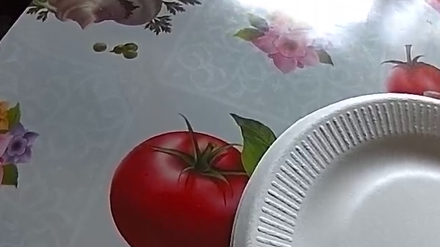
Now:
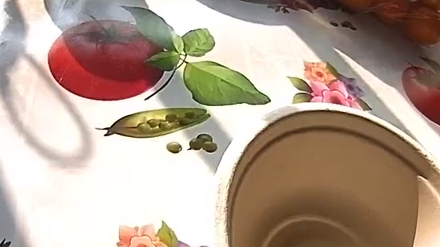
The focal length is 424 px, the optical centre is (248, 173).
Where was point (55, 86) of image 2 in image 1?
out of view
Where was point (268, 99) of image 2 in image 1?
out of view
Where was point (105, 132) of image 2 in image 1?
out of view
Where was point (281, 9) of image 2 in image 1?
out of view
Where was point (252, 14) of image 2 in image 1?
out of view
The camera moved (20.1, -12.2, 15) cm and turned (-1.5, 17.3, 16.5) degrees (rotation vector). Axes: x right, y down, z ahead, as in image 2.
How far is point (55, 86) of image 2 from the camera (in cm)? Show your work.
Match in image 1: out of view, so can't triangulate
Depth ≈ 20.7 cm
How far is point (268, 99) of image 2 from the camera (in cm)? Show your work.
Match in image 1: out of view, so can't triangulate
Depth ≈ 24.9 cm
